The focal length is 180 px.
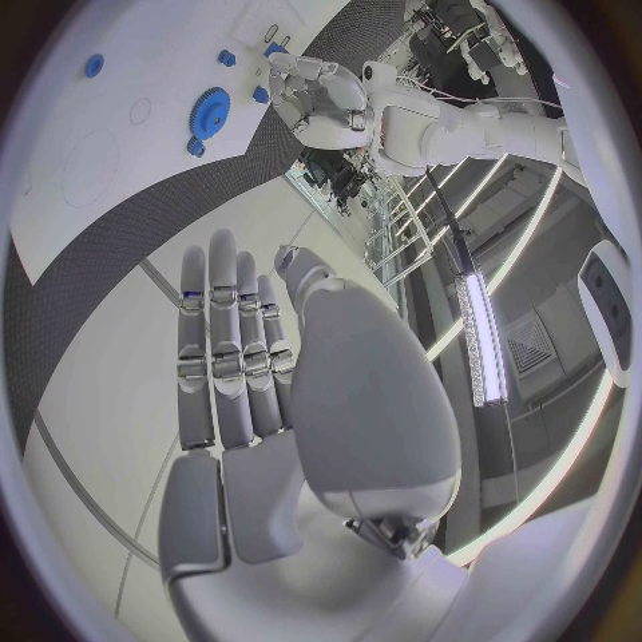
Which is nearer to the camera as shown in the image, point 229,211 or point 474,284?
point 474,284

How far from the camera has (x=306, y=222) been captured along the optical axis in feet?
4.173

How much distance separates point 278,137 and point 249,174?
10.9cm

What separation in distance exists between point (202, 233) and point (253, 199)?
0.410 metres

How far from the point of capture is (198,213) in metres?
0.318

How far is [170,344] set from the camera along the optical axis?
87.5 centimetres

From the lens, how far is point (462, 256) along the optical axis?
0.538 m

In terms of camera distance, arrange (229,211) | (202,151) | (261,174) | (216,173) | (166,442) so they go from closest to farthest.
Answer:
(202,151)
(216,173)
(261,174)
(166,442)
(229,211)

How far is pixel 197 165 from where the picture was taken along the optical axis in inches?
8.09

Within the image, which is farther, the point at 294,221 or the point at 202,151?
the point at 294,221

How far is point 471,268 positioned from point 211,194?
82.3cm

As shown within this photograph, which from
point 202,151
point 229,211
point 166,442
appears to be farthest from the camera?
point 229,211

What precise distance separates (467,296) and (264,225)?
1.216 m

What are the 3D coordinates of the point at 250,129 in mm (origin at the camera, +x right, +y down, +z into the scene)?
(-116, -282, 248)

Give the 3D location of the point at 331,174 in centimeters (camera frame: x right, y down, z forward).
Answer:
(17.2, -120.2, 161.9)

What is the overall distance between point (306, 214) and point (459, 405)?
227.2 cm

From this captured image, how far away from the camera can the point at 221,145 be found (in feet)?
0.720

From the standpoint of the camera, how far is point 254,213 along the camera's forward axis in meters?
1.154

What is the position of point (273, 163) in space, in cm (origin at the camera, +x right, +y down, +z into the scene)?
(-12.5, -38.9, 47.0)

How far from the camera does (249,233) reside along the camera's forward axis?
114.1 centimetres

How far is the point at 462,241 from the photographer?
542mm

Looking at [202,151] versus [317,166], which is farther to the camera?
[317,166]

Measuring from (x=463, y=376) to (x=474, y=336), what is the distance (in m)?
1.795
